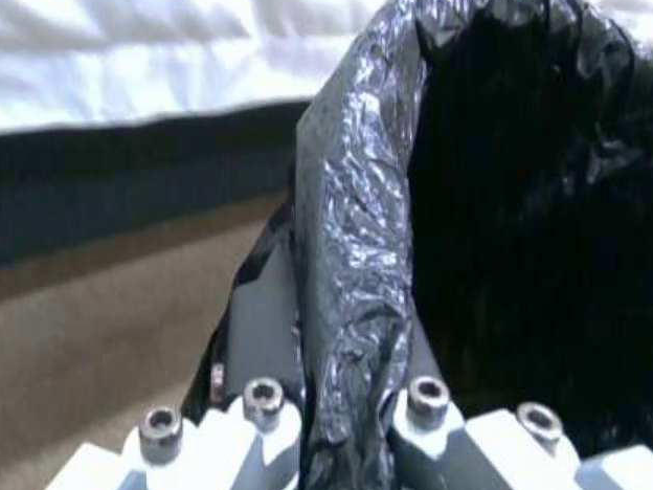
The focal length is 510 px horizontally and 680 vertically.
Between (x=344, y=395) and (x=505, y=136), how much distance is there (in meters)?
0.13

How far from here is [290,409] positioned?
0.10 meters

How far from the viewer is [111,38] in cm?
22.6

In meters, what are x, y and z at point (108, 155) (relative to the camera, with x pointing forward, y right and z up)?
(0.338, -0.149, 0.047)

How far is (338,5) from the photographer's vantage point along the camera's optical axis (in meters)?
0.32

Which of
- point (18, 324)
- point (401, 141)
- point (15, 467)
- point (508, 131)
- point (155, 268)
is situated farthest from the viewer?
point (155, 268)

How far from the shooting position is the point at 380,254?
0.11m

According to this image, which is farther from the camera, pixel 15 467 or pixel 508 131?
pixel 15 467

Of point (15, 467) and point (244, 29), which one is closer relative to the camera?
point (244, 29)

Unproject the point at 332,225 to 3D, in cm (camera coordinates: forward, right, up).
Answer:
(11.0, 0.1, 0.3)

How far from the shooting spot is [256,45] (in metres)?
0.29

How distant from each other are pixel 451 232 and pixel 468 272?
2.2 cm

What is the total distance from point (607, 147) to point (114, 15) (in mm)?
204

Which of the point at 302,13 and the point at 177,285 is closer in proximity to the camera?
the point at 302,13

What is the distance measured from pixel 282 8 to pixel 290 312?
0.667 feet

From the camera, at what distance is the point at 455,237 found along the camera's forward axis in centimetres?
22.8

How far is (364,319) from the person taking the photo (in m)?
0.10

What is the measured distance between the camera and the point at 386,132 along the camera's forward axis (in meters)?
0.12

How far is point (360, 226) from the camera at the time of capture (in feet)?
0.36

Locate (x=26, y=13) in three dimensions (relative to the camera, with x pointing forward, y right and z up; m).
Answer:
(0.191, -0.117, 0.068)

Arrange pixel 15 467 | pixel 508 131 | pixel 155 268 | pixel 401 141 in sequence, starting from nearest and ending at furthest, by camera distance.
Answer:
pixel 401 141 → pixel 508 131 → pixel 15 467 → pixel 155 268

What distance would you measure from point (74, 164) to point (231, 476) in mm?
294
